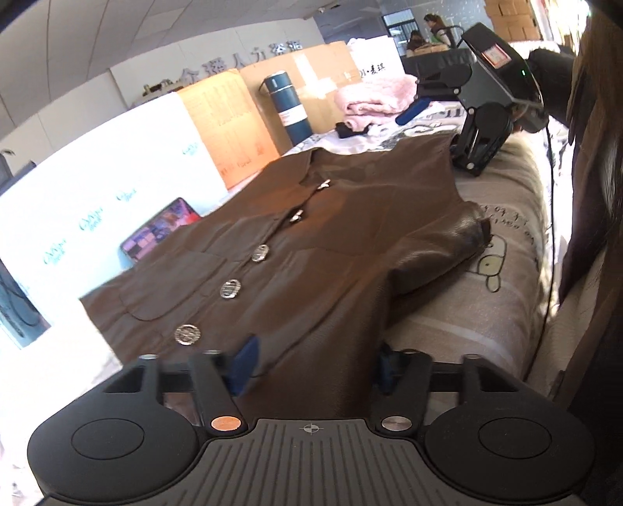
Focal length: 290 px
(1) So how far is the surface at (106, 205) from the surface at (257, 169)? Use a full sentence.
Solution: The vector from the surface at (106, 205) to the surface at (257, 169) has a length of 39.8cm.
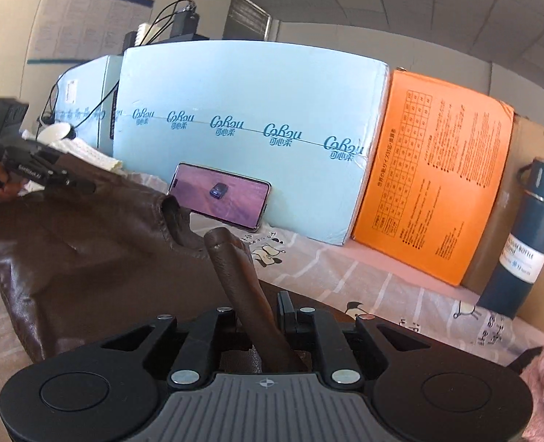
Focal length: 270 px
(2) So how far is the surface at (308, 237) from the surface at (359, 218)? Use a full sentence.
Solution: The vector from the surface at (308, 237) to the surface at (359, 218) has a length of 10.7cm.
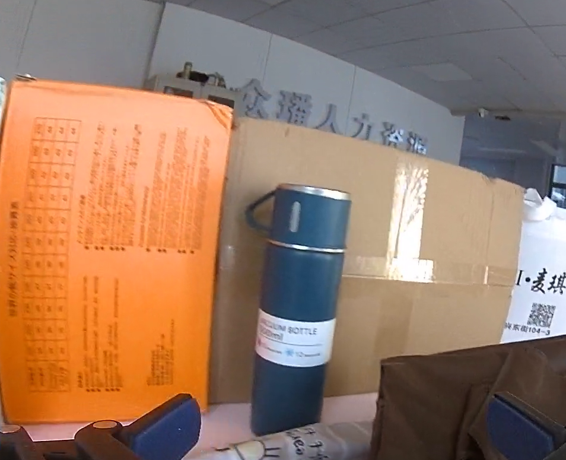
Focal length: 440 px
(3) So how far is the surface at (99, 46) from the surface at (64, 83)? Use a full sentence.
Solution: The vector from the surface at (99, 46) to the surface at (64, 83) has a length of 372.6cm.
